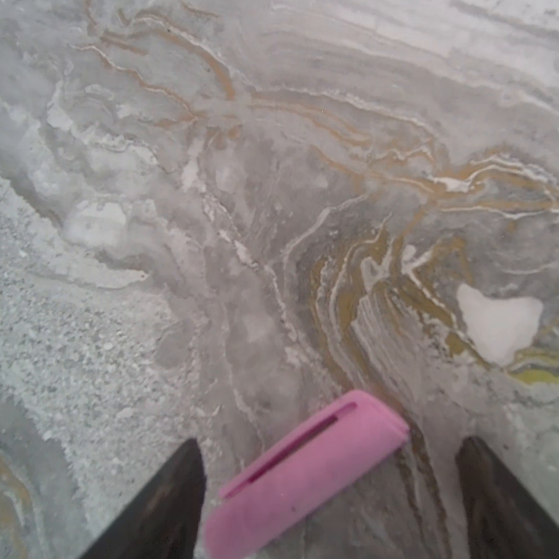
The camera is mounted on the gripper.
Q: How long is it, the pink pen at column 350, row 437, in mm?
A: around 59 millimetres
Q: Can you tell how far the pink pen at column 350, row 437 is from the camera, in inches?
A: around 3.8 inches
